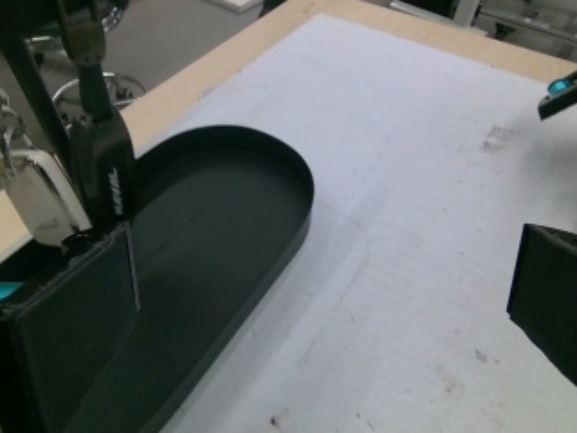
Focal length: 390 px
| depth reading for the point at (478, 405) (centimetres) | 24.7 |
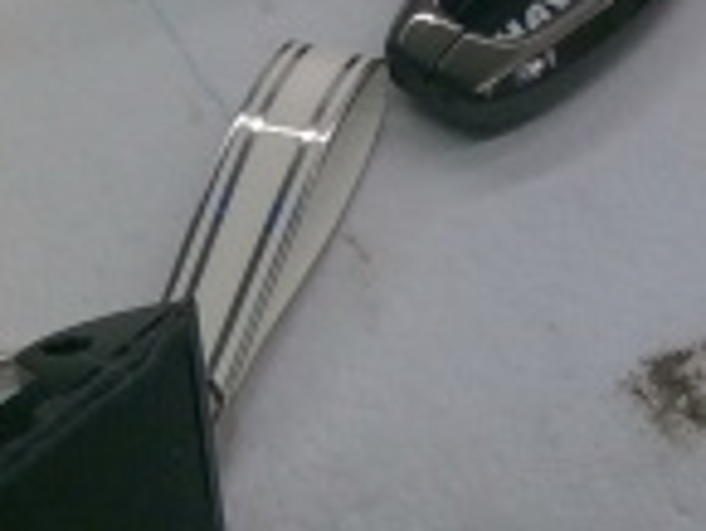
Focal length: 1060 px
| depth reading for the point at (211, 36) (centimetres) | 22.7 |
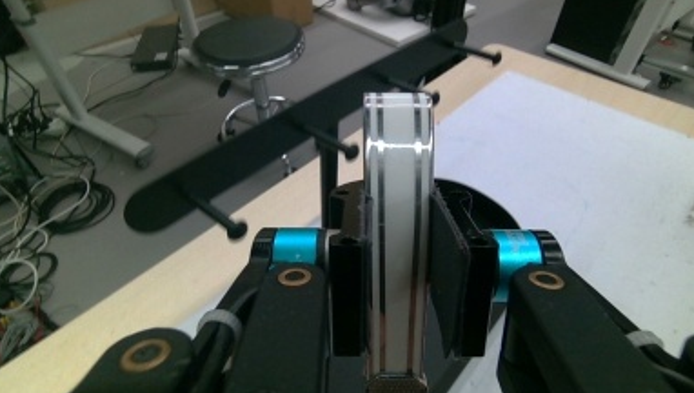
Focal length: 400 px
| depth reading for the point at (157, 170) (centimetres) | 141.7 |
